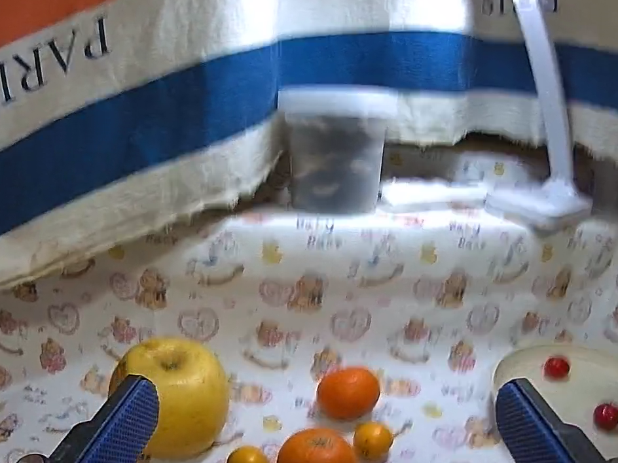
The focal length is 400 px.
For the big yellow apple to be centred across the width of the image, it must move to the right.
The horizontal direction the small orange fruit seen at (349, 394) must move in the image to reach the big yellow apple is left.
